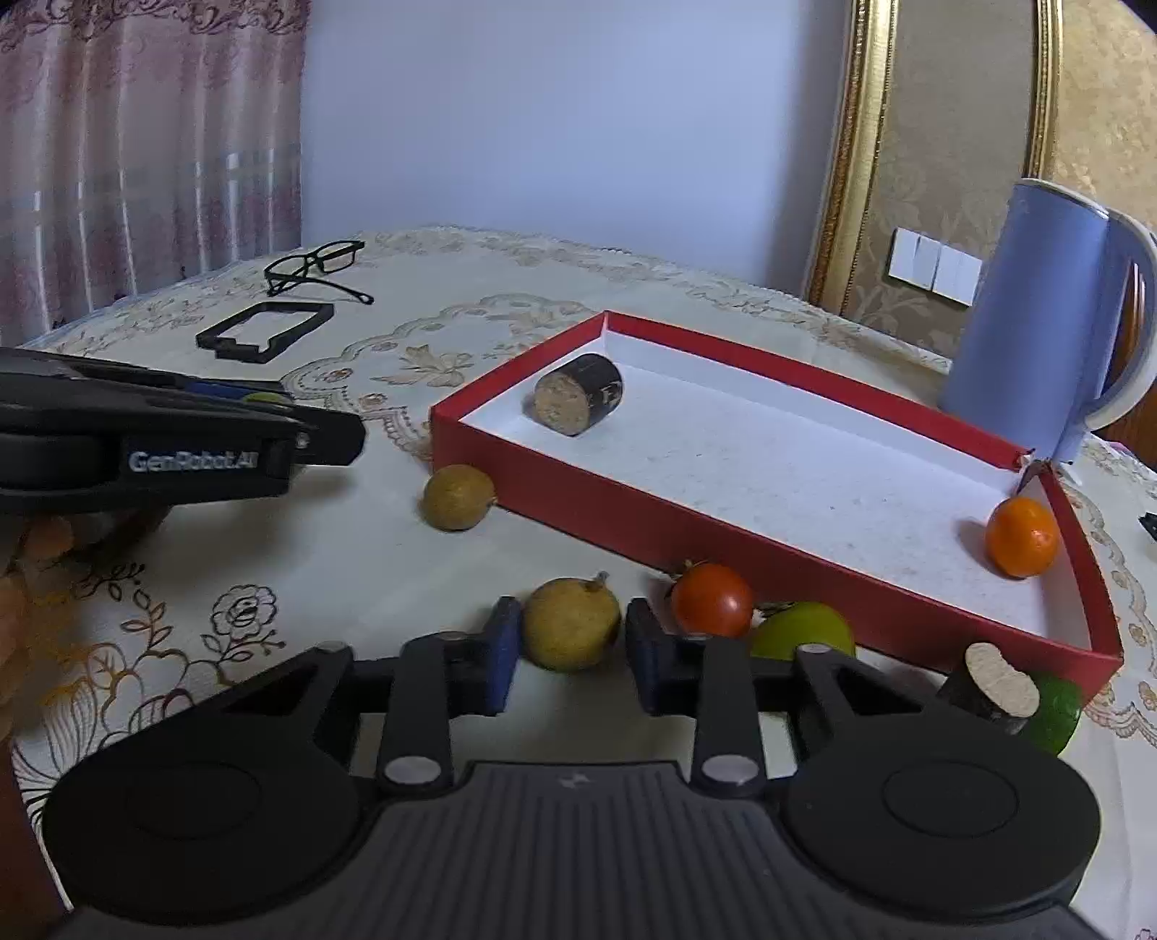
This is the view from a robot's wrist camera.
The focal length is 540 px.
nearest pick (the orange at (1022,536), the green fruit at (809,621)) ... the green fruit
nearest pick (the blue kettle, the small brown fruit at (460,494)) ... the small brown fruit
the small brown fruit at (460,494) aperture needed ... 3 centimeters
